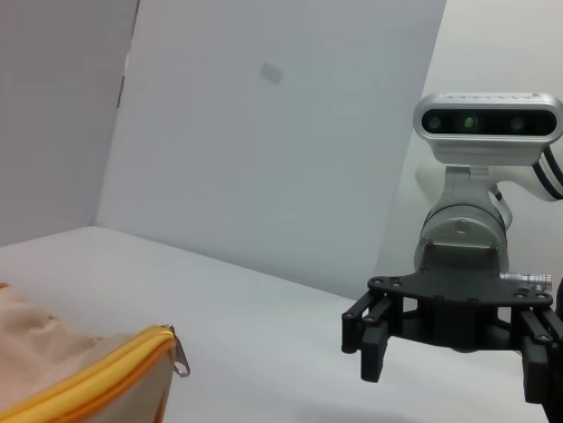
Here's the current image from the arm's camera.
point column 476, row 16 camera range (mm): 1560
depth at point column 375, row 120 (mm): 886
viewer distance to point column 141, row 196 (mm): 958
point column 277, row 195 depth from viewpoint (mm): 921
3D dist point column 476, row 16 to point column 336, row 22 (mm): 805
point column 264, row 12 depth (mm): 895
